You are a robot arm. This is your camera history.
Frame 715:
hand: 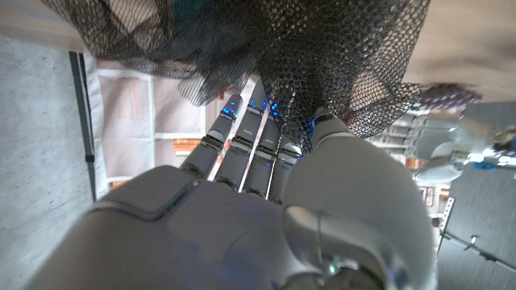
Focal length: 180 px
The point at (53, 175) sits 25.3 inches from the camera.
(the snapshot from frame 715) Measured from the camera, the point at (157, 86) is 25.0 inches away.
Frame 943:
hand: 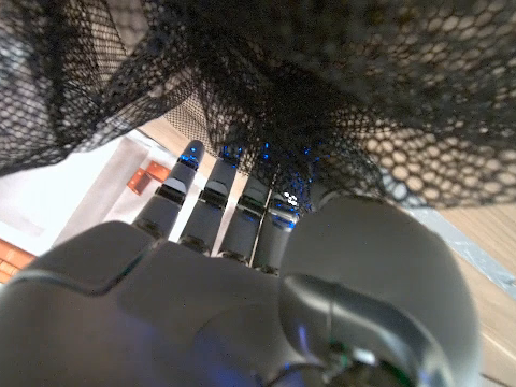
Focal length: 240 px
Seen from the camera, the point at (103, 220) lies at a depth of 13.4 inches.
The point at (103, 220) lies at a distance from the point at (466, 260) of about 16.4 inches.
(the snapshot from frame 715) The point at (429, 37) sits 10.4 inches from the camera.
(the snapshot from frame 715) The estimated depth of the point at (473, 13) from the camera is 8.3 inches.
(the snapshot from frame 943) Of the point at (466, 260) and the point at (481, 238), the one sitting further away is the point at (466, 260).
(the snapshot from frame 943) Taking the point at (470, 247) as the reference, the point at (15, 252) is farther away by 4.9 inches.
